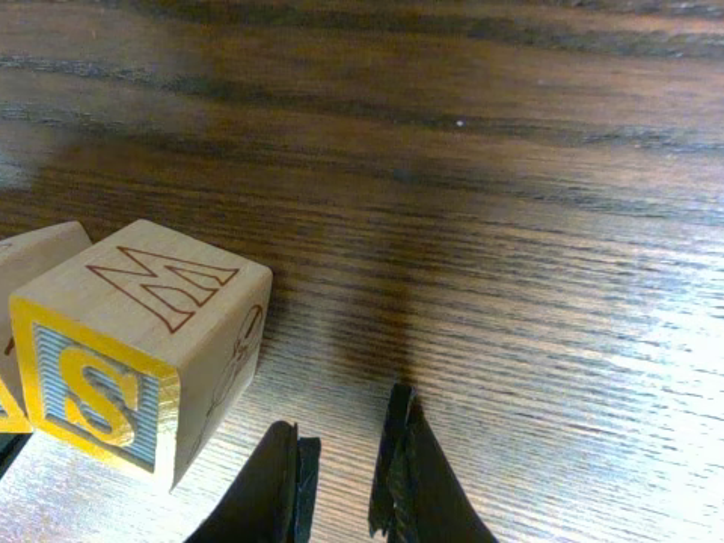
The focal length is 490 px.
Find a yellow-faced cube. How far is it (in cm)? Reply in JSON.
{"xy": [138, 319], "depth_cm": 7.2}
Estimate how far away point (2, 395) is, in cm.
8.5
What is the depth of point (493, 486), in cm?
9.5
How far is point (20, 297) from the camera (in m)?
0.07
